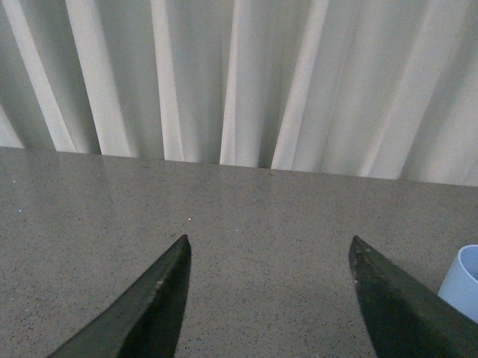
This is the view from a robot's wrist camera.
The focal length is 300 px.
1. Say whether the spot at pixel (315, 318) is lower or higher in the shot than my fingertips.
lower
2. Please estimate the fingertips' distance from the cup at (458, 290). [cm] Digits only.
33.1
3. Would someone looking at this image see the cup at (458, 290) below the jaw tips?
yes
